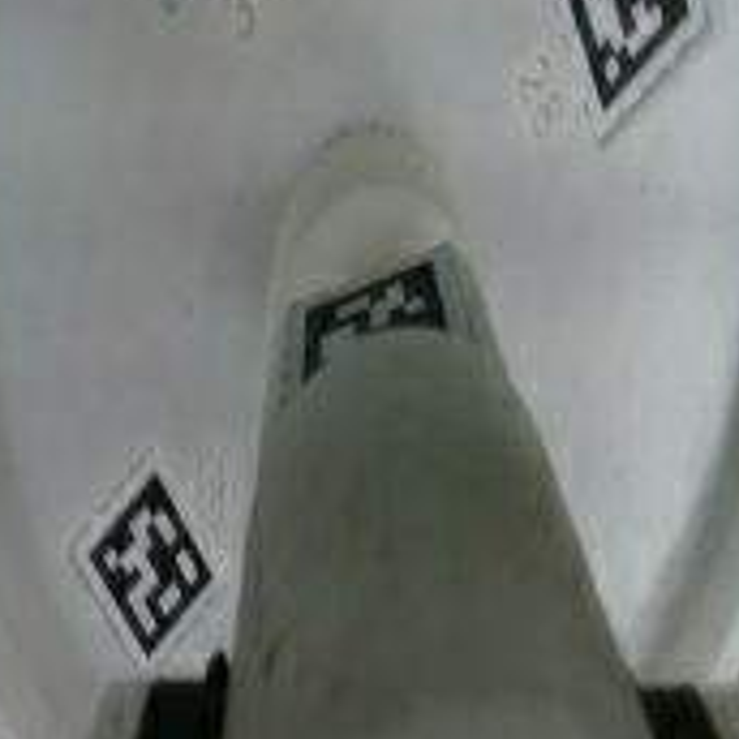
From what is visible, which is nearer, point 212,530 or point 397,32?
point 397,32

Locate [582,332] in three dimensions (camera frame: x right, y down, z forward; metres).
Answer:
(0.048, -0.005, 0.153)

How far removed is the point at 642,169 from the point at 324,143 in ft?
0.22

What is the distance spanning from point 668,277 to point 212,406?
10.2cm

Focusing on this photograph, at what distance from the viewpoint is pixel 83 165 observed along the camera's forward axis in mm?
137

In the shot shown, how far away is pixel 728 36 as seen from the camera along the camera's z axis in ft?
0.45

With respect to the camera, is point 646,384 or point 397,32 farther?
point 646,384

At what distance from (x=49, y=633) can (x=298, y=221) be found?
0.268 feet

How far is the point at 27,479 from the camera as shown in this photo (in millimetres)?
150

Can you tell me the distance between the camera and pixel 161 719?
0.09 m

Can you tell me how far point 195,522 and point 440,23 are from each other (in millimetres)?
82

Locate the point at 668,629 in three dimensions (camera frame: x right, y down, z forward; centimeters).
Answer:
(7.4, 3.6, 16.9)

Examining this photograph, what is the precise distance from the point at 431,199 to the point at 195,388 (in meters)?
0.06

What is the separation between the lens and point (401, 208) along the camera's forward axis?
123mm

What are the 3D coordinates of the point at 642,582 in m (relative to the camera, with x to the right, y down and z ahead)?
(0.068, 0.030, 0.168)

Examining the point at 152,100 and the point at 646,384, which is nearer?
the point at 152,100

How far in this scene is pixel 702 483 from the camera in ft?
0.53

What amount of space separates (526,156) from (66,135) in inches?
3.67

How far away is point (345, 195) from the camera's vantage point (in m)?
0.12

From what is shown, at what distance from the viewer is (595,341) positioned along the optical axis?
0.15 m

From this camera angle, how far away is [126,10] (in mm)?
131
